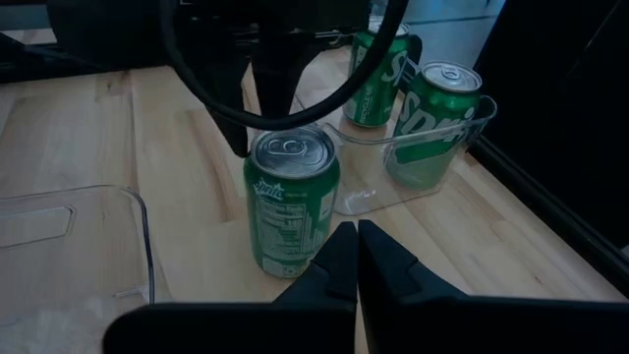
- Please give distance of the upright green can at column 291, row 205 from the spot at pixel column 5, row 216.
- 0.287 m
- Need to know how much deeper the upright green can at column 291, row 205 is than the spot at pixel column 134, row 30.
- 0.066 m
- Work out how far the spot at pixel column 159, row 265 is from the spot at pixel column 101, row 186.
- 0.121 m
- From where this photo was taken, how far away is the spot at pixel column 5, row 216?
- 0.289 m
